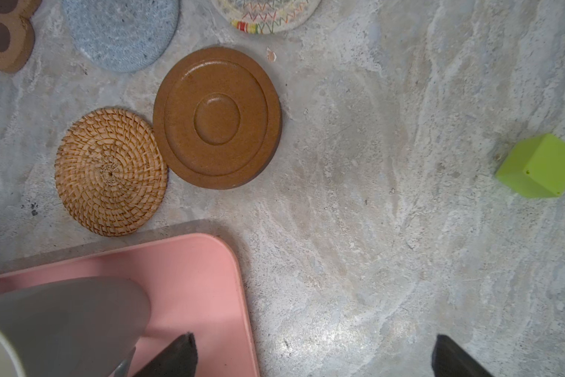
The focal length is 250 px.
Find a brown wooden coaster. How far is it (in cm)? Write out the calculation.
Position in the image: (218, 110)
Edge pixels: (153, 118), (281, 118)
Span in the image = 281 - 153 = 128 px
Physical span ≈ 11.0 cm
Distance = focal length * physical span / span in the image = 250 * 11.0 / 128 = 21.5 cm
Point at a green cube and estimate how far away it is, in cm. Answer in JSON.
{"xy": [542, 164], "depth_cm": 16.7}
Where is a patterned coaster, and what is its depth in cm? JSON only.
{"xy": [267, 0], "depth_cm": 20.6}
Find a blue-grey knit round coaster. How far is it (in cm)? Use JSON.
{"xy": [119, 3], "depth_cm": 22.4}
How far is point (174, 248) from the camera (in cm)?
22.0
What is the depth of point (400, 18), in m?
0.20
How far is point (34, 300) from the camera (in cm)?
15.1
